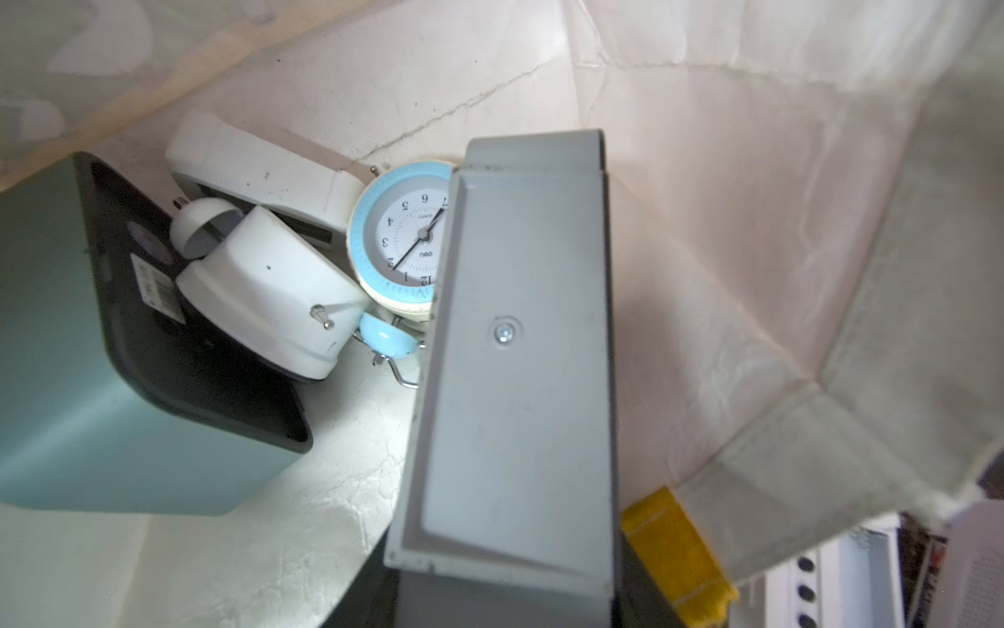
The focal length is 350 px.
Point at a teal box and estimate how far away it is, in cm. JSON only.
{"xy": [81, 353], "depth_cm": 10.1}
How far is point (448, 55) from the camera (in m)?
0.20
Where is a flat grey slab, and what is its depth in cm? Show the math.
Location: (521, 353)
Edge pixels: (498, 582), (559, 133)
Size in the image = √((559 - 498)² + (582 - 133)²) = 453 px
Real size ≈ 9.9 cm
Distance = focal length · real size / size in the image = 350 · 9.9 / 453 = 7.6 cm
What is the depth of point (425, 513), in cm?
6.7
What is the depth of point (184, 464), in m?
0.13
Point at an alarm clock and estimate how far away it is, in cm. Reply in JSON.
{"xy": [404, 239], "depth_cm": 19.1}
